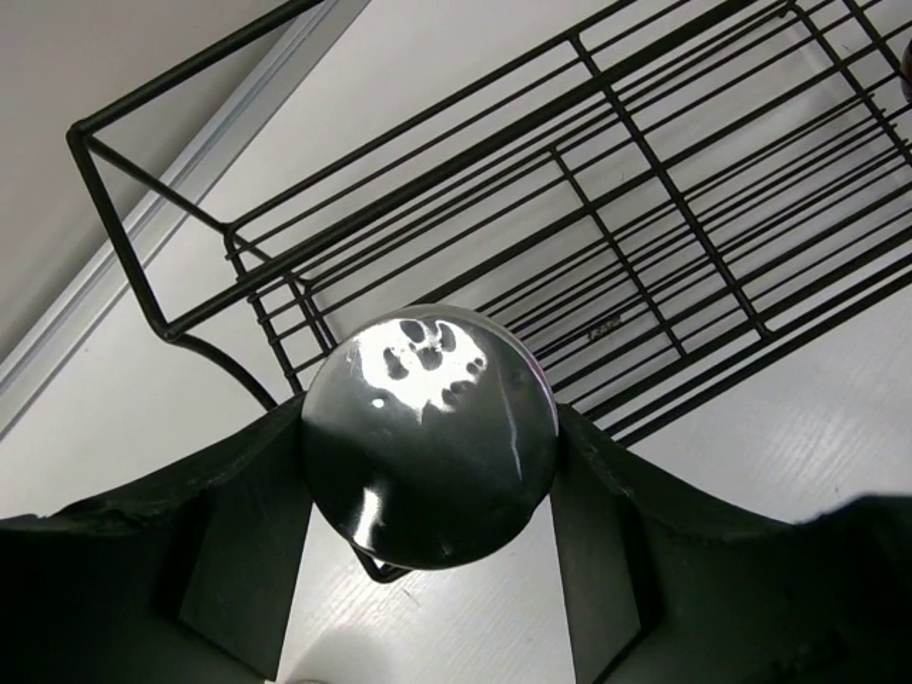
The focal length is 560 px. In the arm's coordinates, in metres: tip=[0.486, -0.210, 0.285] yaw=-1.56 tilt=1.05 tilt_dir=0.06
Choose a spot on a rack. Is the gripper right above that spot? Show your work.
Rack: at (694, 270)
Spot straight below the gripper: (433, 409)
Error right in the picture ~ 0.156 m
Error up in the picture ~ 0.115 m
Picture right, in the arm's axes = (cos(yaw), sin(yaw)) = (cos(-1.56), sin(-1.56)) = (0.011, -1.000)
Picture up, in the arm's axes = (-sin(yaw), cos(yaw)) = (1.000, 0.011)
Move = error right * picture right + error up * picture up = 0.156 * (0.011, -1.000) + 0.115 * (1.000, 0.011) = (0.117, -0.155) m
Target = tip + move = (0.486, -0.210) + (0.117, -0.155) = (0.603, -0.365) m
Length of the move = sqrt(0.117**2 + (-0.155)**2) = 0.194 m
Lined up (within 0.02 m)? 0.194 >= 0.02, so no
